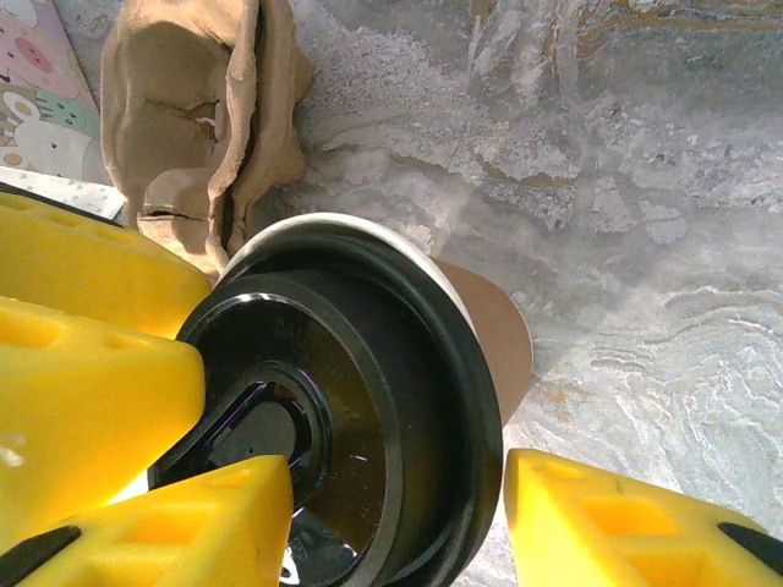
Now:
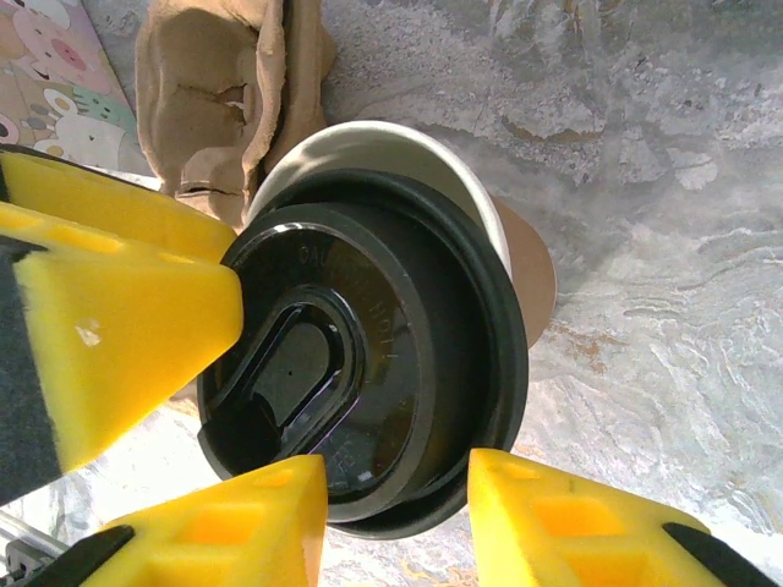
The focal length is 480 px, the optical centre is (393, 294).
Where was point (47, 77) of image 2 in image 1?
[8, 79]
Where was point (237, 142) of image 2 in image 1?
[207, 161]
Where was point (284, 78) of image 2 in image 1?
[254, 106]
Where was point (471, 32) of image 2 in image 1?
[449, 66]
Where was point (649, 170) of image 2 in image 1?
[620, 221]
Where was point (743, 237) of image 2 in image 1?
[709, 296]
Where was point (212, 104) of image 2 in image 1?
[182, 120]
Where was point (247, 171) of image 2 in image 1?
[213, 199]
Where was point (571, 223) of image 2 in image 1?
[542, 268]
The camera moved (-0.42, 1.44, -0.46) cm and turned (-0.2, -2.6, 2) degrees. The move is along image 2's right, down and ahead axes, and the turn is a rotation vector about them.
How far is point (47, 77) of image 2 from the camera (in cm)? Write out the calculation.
In image 1: (8, 79)
Lens distortion: small
Without the rotation = (8, 79) rotated by (0.2, 2.6, -2) degrees = (35, 97)
Parallax in y = 97 - 77 = 20 px
Pixels from centre = 97 - 294 = -197 px
Depth = (focal length * move down - pixels from centre * move ahead) / parallax = (480 * 1.44 - (-197) * (-0.46)) / 20 = (691.2 - 90.62) / 20 = 600.58 / 20 = 30.0 cm
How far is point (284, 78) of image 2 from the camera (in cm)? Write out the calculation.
In image 1: (254, 106)
Lens distortion: small
Without the rotation = (254, 106) rotated by (0.2, 2.6, -2) degrees = (271, 111)
Parallax in y = 111 - 78 = 33 px
Pixels from centre = 111 - 294 = -183 px
Depth = (focal length * move down - pixels from centre * move ahead) / parallax = (480 * 1.44 - (-183) * (-0.46)) / 33 = (691.2 - 84.18) / 33 = 607.02 / 33 = 18.4 cm
